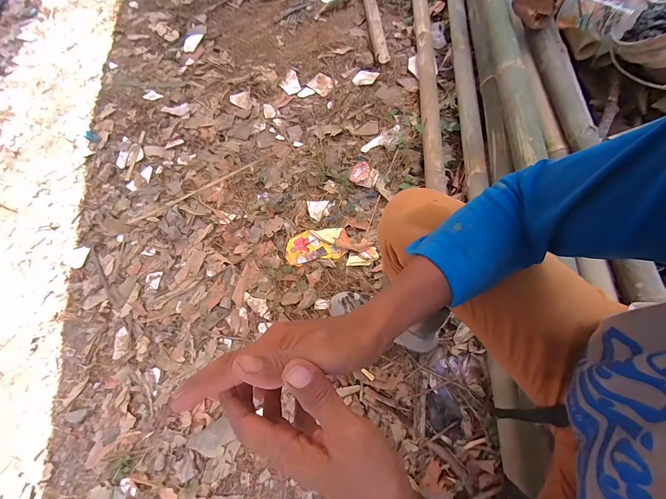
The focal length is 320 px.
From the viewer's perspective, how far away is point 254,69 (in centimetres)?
118.4

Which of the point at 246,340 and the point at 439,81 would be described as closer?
the point at 246,340

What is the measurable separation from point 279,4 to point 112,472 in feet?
5.332

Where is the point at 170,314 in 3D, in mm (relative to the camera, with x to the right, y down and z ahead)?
(-428, 171, 849)

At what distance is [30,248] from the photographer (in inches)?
37.24

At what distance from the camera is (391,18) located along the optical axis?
48.51 inches

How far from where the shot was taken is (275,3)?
4.320ft

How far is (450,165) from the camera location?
97.0 cm

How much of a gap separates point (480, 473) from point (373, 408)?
24.0 centimetres

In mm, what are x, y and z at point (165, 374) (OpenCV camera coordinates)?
(-412, 306, 788)

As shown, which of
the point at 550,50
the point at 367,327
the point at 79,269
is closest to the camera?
the point at 367,327

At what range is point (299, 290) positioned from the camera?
0.873 m

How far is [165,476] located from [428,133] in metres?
1.092

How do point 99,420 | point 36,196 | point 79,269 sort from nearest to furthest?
point 99,420 → point 79,269 → point 36,196

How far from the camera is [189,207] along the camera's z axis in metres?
0.974

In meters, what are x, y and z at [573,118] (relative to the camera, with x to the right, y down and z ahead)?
(0.549, -0.298, 0.734)

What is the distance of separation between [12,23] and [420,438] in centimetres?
216.0

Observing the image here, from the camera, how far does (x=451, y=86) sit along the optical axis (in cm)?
107.4

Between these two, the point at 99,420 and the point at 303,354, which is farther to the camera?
the point at 99,420

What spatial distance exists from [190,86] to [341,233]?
32.44 inches

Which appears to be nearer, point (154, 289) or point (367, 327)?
point (367, 327)

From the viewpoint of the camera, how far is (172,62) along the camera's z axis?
1.231m

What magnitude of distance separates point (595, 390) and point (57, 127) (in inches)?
61.48
